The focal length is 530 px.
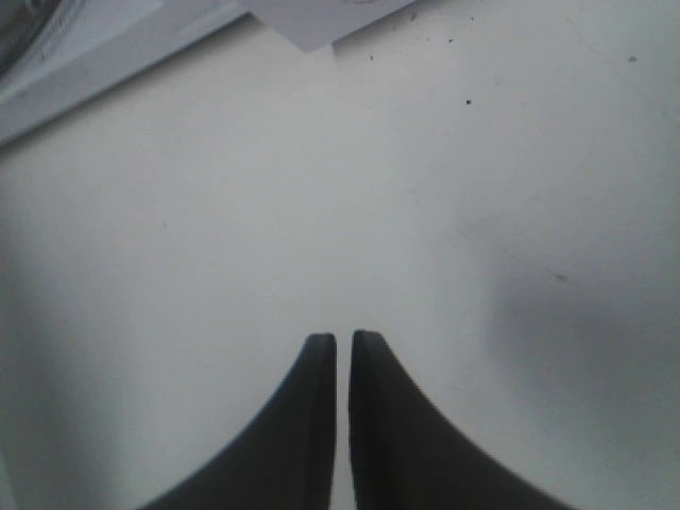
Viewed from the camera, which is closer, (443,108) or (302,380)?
(302,380)

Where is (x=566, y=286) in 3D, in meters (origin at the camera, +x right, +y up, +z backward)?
(0.076, -0.017, -0.178)

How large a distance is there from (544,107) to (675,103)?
0.039 metres

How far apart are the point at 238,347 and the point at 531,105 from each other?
0.157 metres

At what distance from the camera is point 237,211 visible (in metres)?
0.249

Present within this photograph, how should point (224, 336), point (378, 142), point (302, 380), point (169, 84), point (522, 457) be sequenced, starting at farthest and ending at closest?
point (169, 84) → point (224, 336) → point (378, 142) → point (522, 457) → point (302, 380)

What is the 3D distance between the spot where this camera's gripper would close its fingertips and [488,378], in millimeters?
85

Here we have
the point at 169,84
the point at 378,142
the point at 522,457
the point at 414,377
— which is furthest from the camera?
the point at 169,84

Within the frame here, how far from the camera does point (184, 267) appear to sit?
259mm

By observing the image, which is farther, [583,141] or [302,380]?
[583,141]

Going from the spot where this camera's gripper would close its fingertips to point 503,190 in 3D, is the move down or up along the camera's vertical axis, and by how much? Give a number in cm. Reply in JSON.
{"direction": "up", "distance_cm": 4.7}

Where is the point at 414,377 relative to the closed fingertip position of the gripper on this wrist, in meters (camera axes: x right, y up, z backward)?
(0.028, -0.022, -0.078)

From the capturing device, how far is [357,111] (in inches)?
8.93

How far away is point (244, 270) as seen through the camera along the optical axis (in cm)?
24.2

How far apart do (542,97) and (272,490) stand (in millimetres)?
170

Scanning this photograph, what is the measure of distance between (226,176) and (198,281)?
5.2 centimetres

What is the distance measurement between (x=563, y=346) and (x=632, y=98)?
85mm

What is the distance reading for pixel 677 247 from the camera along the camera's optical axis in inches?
6.49

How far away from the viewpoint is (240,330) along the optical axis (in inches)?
9.37

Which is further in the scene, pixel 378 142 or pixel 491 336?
pixel 378 142

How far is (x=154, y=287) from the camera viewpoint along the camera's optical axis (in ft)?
0.875

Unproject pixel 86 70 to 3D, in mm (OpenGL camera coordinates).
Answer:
(-125, 81, -264)

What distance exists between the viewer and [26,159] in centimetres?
33.4

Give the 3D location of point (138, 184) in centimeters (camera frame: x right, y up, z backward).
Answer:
(-10.7, 2.6, -28.4)

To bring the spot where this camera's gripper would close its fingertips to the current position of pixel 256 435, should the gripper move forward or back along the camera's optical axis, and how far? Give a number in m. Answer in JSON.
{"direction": "back", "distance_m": 0.043}

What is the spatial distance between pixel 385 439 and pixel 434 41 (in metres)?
0.177

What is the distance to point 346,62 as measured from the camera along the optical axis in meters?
0.233
